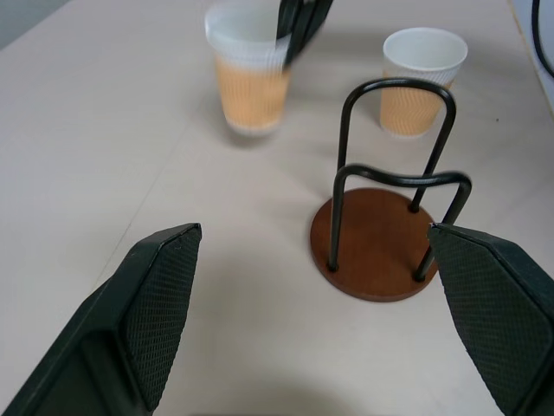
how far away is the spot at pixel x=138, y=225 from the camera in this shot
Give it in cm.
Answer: 31.9
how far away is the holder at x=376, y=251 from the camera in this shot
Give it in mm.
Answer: 271
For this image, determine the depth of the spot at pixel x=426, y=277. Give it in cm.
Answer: 25.4
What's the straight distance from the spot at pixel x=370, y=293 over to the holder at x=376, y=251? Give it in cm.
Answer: 3.6
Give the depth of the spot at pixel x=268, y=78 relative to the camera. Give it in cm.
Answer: 27.6
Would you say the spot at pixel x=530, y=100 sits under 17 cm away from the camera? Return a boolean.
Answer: false
